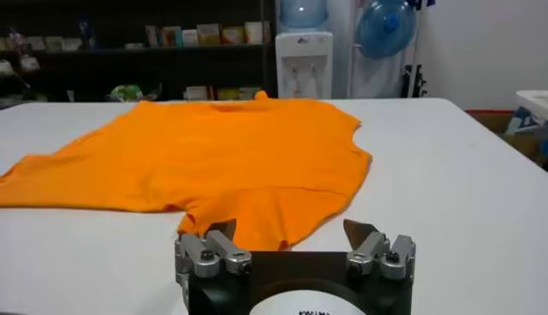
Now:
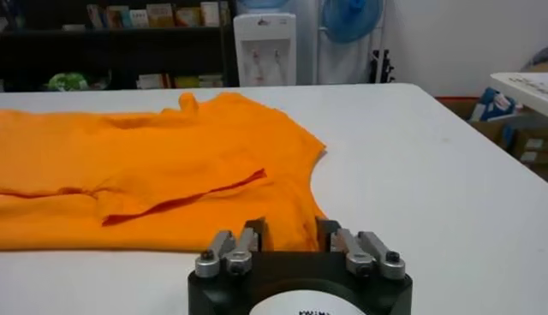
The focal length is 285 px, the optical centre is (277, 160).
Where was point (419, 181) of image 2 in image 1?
[445, 174]
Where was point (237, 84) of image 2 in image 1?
[276, 96]
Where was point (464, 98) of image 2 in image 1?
[497, 111]
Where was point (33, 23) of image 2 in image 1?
[102, 43]
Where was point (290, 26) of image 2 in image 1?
[327, 43]
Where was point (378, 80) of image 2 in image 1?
[410, 94]
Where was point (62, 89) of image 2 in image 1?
[121, 99]
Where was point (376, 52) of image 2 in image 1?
[409, 67]
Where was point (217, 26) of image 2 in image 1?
[260, 43]
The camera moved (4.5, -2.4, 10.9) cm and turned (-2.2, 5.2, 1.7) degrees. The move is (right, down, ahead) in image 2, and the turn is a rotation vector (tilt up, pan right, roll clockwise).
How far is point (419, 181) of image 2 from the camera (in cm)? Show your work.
Match in image 1: (445, 174)
Lens distortion: small
Without the rotation = (445, 174) rotated by (2.2, -5.2, -1.7) degrees = (412, 158)
Shift in y = 158 − 181 = -23 px
Pixels from centre = 158 − 160 = -2 px
Depth = (focal length × move down − pixels from centre × move ahead) / shift = (285 × (-2.4) − (-2) × 10.9) / (-23) = (-684 − (-21.8)) / (-23) = -662.2 / (-23) = 28.8 cm
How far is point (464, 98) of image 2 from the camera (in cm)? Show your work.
Match in image 1: (497, 111)
Lens distortion: small
Without the rotation = (497, 111) rotated by (2.2, -5.2, -1.7) degrees = (458, 97)
Shift in x = 458 − 464 = -6 px, too small to triangulate
Depth by eye ≈ 179.8 cm
